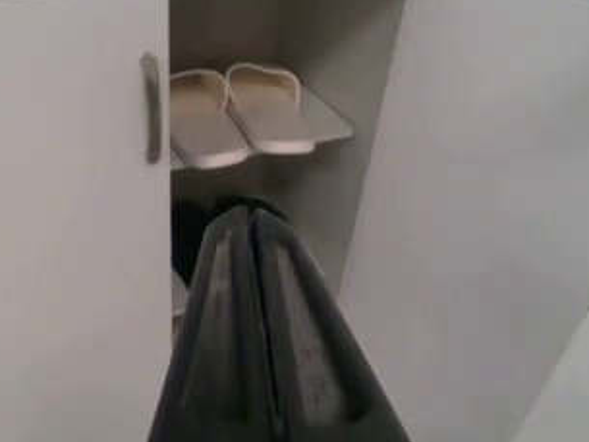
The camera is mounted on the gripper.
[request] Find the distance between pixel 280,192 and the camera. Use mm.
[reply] Roughly 952 mm from the viewpoint.
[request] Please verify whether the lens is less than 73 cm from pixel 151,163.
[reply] Yes
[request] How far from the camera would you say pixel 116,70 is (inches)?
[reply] The depth is 18.8 in.
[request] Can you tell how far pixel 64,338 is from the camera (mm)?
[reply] About 578 mm from the camera.
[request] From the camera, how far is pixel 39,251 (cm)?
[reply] Around 52.9 cm.
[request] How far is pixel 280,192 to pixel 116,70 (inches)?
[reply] roughly 19.4 in
